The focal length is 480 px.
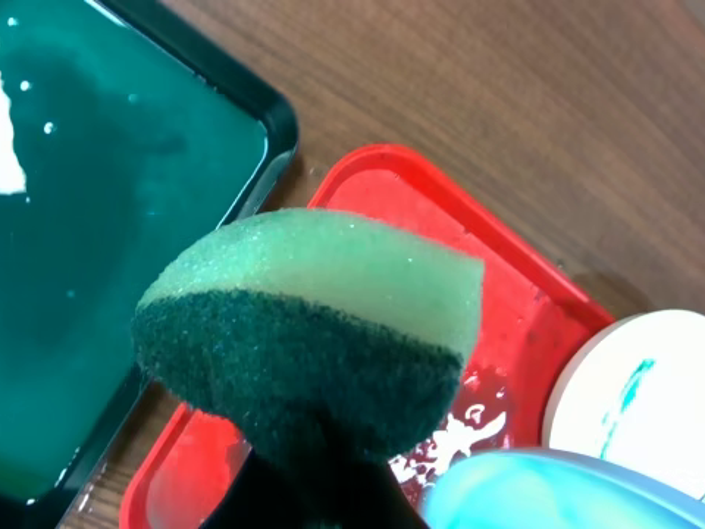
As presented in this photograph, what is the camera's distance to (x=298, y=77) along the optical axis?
29.3 centimetres

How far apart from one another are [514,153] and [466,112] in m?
0.05

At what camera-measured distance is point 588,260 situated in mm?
390

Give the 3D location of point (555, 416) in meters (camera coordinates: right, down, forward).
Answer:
(0.150, 0.113, 0.363)

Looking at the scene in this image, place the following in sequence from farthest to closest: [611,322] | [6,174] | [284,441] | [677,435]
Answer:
[677,435] → [611,322] → [6,174] → [284,441]

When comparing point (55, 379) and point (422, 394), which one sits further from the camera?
point (55, 379)

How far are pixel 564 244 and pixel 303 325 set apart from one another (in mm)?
355

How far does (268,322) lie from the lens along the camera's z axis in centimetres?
7.0

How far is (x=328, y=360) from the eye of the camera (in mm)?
71

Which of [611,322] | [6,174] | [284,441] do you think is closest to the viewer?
[284,441]

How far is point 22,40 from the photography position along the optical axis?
0.23 m

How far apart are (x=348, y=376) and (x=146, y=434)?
246 mm

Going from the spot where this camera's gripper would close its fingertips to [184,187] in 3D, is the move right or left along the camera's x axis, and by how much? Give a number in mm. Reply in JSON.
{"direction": "left", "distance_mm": 89}

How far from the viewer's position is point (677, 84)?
0.41 meters

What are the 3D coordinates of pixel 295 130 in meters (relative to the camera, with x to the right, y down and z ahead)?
(-0.031, -0.072, 0.255)

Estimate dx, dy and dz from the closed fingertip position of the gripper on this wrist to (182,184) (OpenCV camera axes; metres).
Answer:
(-0.090, -0.080, 0.172)

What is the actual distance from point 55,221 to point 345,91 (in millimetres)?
188

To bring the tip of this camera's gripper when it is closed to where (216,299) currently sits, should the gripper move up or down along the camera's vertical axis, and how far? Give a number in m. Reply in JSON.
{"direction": "up", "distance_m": 0.029}

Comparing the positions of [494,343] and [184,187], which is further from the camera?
[494,343]

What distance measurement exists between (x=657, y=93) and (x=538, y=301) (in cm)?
20.6

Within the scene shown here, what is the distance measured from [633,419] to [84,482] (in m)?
0.40

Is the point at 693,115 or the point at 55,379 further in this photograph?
the point at 693,115

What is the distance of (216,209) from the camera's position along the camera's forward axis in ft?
0.90

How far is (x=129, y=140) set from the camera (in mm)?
256

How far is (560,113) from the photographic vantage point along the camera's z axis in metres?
0.37

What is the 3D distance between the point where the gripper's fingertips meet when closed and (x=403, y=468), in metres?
0.26

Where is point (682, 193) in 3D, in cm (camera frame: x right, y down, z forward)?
(28.1, -6.1, 42.5)
